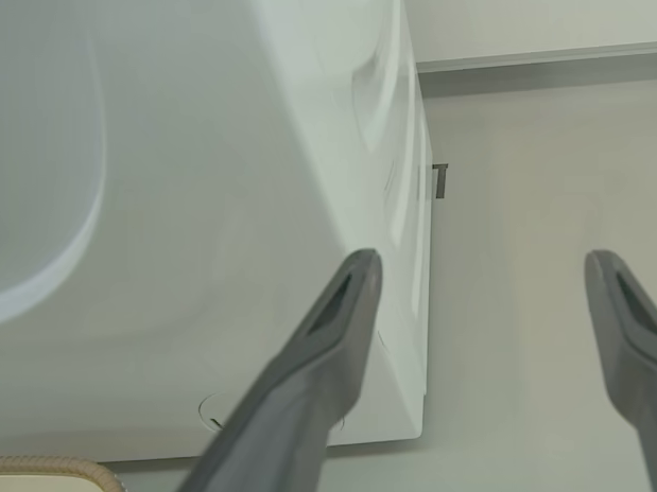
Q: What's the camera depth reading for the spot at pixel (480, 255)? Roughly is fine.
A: Approx. 58 centimeters.
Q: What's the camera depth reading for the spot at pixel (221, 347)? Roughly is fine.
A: Approx. 35 centimeters.
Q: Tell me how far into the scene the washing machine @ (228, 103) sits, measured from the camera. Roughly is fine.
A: Approx. 22 centimeters.
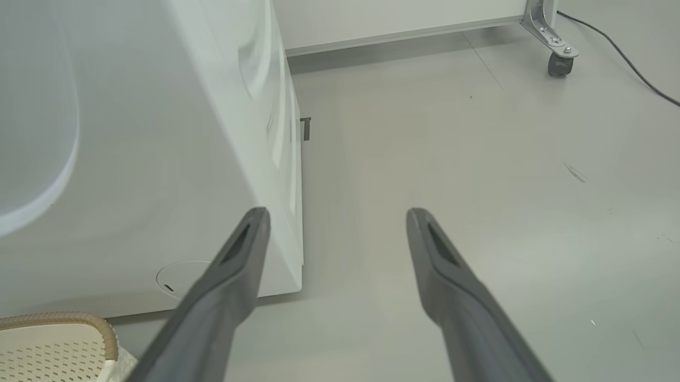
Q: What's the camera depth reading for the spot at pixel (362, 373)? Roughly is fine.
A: Approx. 39 centimeters.
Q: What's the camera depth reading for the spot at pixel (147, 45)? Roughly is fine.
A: Approx. 20 centimeters.
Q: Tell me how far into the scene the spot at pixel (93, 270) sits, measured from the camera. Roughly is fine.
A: Approx. 35 centimeters.
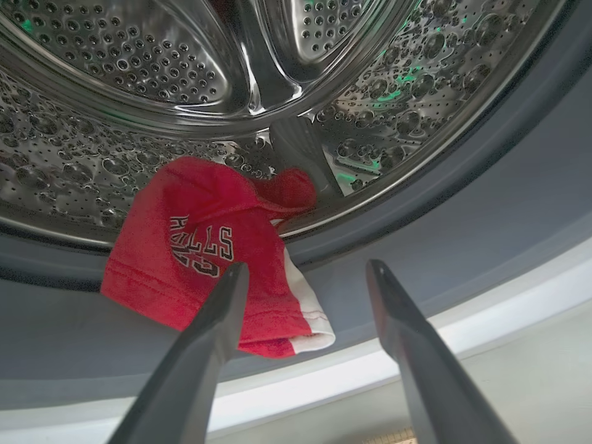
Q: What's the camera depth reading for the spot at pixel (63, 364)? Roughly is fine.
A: Approx. 14 centimeters.
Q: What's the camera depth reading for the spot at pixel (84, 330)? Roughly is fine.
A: Approx. 16 centimeters.
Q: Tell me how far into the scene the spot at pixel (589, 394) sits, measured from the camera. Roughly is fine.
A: Approx. 36 centimeters.
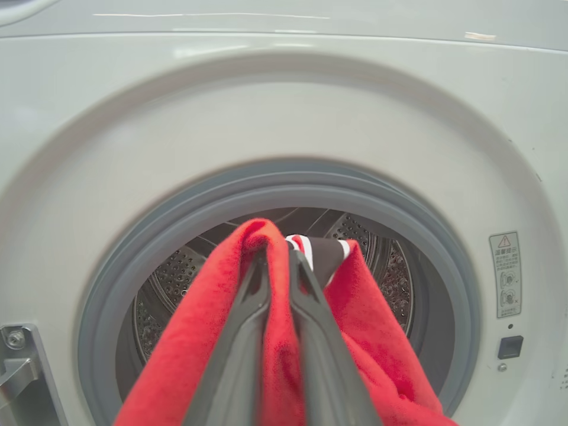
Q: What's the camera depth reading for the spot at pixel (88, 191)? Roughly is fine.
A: Approx. 16 centimeters.
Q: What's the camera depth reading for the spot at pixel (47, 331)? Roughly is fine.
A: Approx. 18 centimeters.
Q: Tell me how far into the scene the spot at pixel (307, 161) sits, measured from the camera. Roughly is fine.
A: Approx. 18 centimeters.
